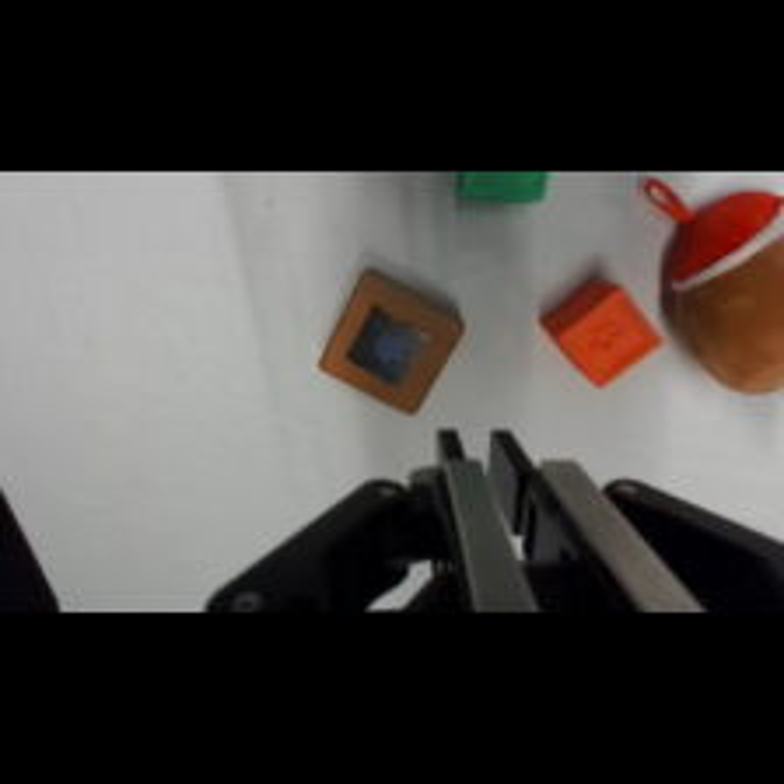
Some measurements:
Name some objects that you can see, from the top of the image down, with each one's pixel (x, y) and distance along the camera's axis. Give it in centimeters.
brown plush toy: [726, 271], 29.4 cm
orange cube: [600, 330], 31.4 cm
brown wooden block: [393, 341], 33.6 cm

